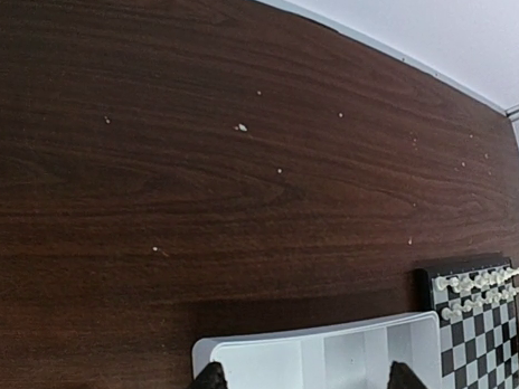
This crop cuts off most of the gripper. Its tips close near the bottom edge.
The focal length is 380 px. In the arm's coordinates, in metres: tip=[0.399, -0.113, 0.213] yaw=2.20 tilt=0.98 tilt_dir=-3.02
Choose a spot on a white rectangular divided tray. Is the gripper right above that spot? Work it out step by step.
White rectangular divided tray: at (292, 379)
Where the gripper would land: (146, 341)
Offset right in the picture ≈ 0.132 m
Offset up in the picture ≈ -0.029 m
Picture right, in the arm's axes = (cos(yaw), sin(yaw)) = (cos(2.20), sin(2.20)) = (-0.589, 0.808)
Picture up, in the arm's axes = (-sin(yaw), cos(yaw)) = (-0.808, -0.589)
Move = offset right * picture right + offset up * picture up = 0.132 * (-0.589, 0.808) + (-0.029) * (-0.808, -0.589) = (-0.054, 0.124) m
New position = tip + move = (0.399, -0.113) + (-0.054, 0.124) = (0.345, 0.011) m
Distance to move = sqrt((-0.054)^2 + 0.124^2) = 0.135 m
Lined up (within 0.02 m)? 0.135 >= 0.02, so no
